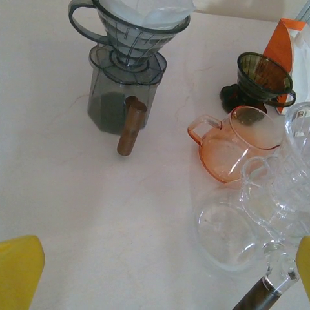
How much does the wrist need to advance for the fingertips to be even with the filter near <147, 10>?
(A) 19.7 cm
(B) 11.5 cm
A
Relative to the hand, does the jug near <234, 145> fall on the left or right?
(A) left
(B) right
B
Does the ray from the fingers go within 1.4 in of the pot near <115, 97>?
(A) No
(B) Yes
A
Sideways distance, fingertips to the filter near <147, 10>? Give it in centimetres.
Left 2.0 cm
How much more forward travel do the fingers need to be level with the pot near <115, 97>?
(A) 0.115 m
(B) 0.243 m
B
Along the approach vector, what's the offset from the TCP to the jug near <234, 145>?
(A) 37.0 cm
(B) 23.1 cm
B
